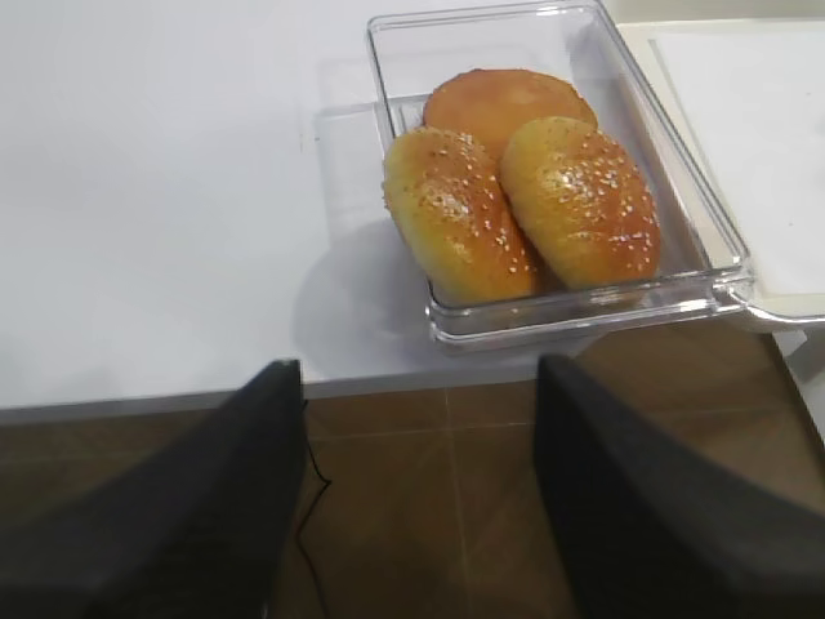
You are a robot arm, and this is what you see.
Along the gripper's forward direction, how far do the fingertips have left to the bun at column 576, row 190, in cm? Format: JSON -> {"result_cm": 15.0}
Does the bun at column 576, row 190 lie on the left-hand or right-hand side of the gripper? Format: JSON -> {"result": "right"}
